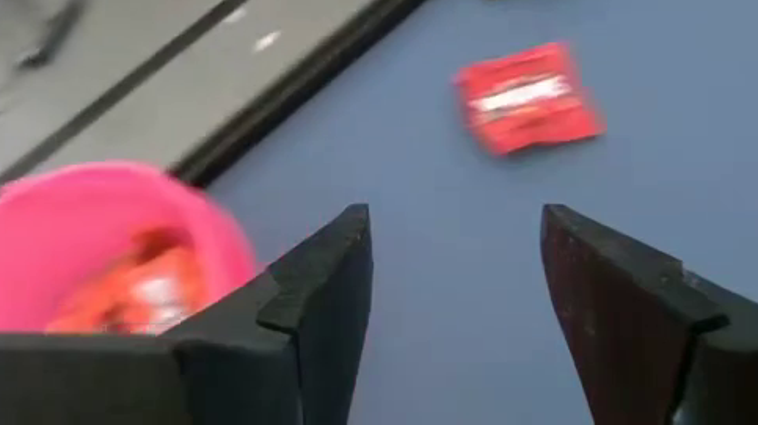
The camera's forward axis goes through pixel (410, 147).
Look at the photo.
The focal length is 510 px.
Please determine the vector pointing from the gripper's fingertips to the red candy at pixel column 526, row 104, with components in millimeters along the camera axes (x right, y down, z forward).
(64, -47, 214)
